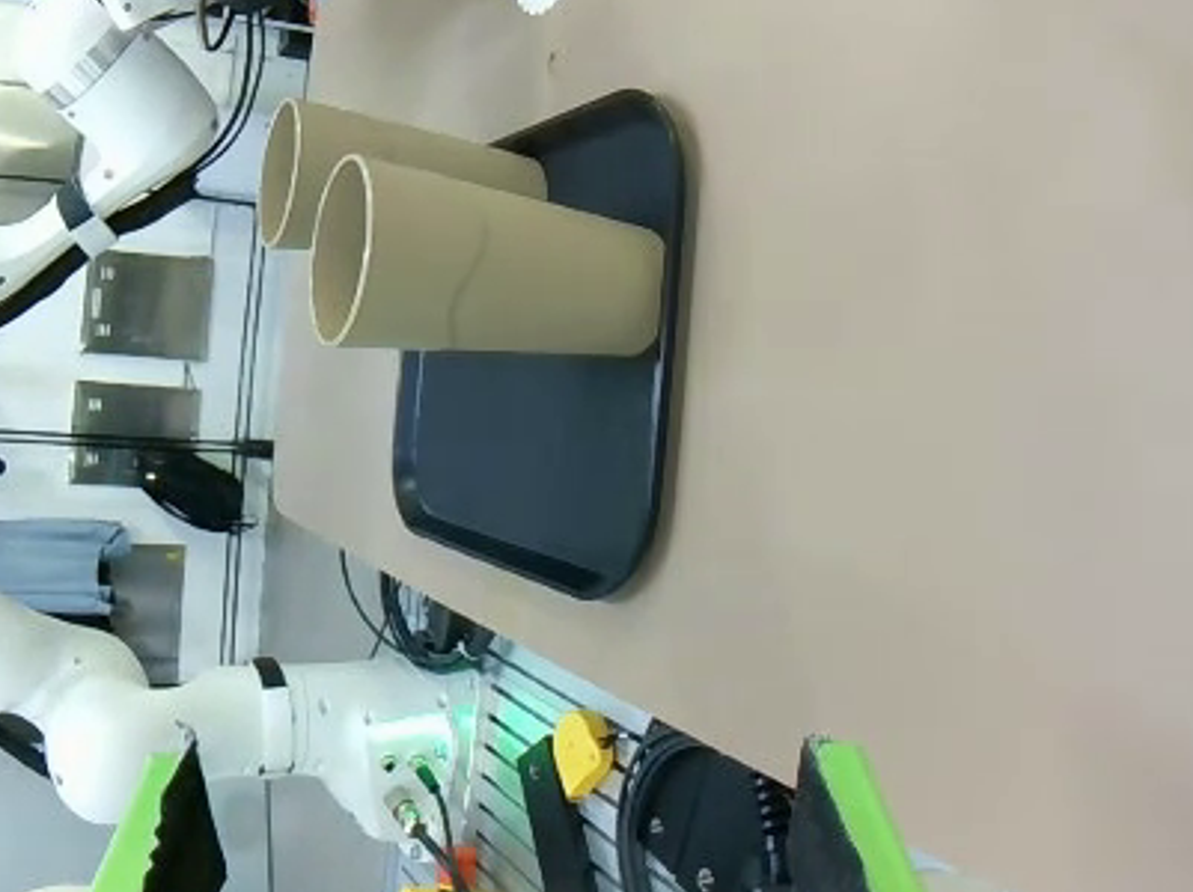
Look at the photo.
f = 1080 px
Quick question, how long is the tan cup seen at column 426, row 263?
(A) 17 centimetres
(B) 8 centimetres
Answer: (A) 17 centimetres
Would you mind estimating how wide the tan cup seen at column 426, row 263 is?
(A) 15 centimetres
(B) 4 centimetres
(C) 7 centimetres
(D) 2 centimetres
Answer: (C) 7 centimetres
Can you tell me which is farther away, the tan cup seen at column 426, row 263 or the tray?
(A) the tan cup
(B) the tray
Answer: (B) the tray
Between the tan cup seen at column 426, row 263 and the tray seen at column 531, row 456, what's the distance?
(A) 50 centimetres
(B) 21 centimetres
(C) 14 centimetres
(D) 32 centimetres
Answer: (B) 21 centimetres
